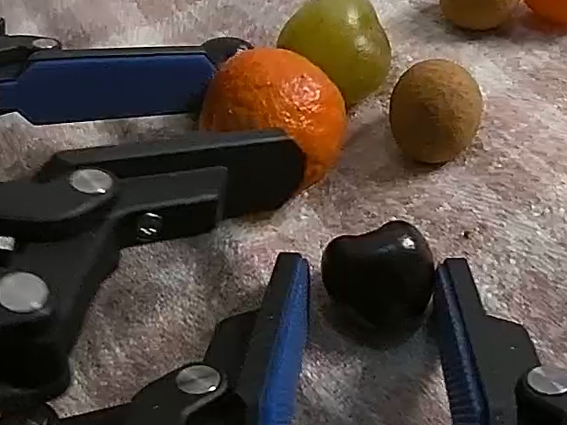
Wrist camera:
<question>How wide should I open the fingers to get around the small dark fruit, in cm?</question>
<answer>2.4 centimeters</answer>
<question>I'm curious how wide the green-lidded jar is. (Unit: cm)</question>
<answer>I don't see a green-lidded jar.</answer>
